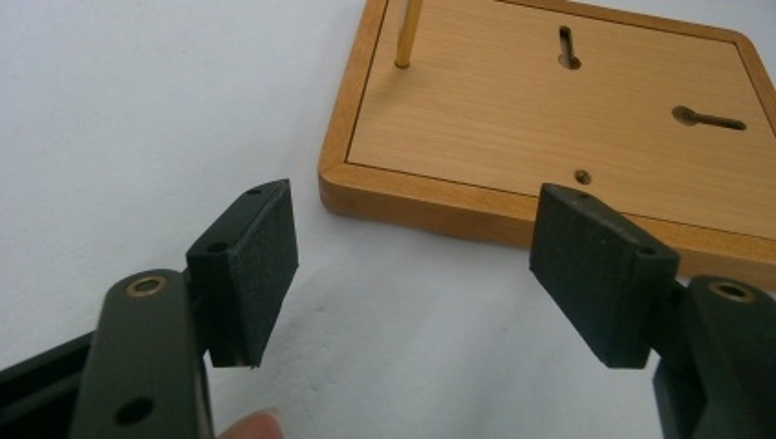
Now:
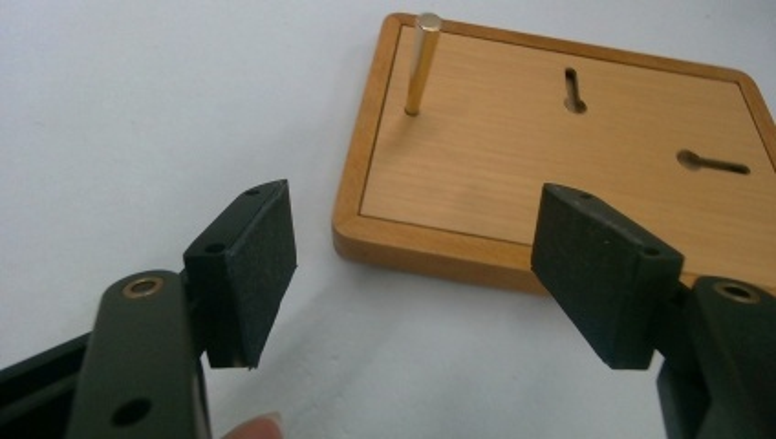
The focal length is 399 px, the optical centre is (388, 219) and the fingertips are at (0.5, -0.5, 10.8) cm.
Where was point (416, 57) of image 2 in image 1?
[404, 12]
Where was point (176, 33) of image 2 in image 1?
out of view
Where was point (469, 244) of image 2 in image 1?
[459, 191]
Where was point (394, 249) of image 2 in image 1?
[382, 197]
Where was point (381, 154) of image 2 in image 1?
[369, 104]
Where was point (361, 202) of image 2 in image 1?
[348, 149]
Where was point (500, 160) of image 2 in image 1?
[492, 112]
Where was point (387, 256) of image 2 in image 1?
[375, 206]
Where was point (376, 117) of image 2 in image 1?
[364, 70]
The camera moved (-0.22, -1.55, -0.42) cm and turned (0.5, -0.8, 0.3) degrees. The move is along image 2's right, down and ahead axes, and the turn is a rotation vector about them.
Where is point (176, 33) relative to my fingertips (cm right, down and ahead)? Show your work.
Match in image 1: out of view, so can't triangulate
Depth by eye ≈ 19.5 cm
Right of the camera ≈ -10.5 cm
Down from the camera ≈ -9.2 cm
From the fingertips = (right, down, depth) - fingertips = (-10.5, -9.2, 19.5) - (0.5, -0.5, 10.8) = (-11.0, -8.7, 8.7) cm
Between the fingers? no
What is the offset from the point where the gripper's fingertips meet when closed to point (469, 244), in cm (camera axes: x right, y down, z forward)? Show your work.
Match in image 1: (459, 191)
Lens distortion: small
Corrected for the turn = (459, 191) rotated by (-0.5, 0.8, -0.3) degrees = (465, 194)
Parallax in y = 194 - 244 = -50 px
Pixels from centre = 194 - 219 = -25 px
Depth = (focal length × move down - pixels from centre × move ahead) / parallax = (399 × (-1.55) - (-25) × (-0.42)) / (-50) = (-618.45 - 10.5) / (-50) = -628.95 / (-50) = 12.6 cm
Right of the camera = (x - centre x) × depth / focal length = (469 - 388) × 12.6 / 399 = 2.6 cm
Down from the camera = (y - centre y) × depth / focal length = (244 - 219) × 12.6 / 399 = 0.8 cm
From the fingertips = (right, down, depth) - fingertips = (2.6, 0.8, 12.6) - (0.5, -0.5, 10.8) = (2.1, 1.3, 1.8) cm
Between the fingers? maybe
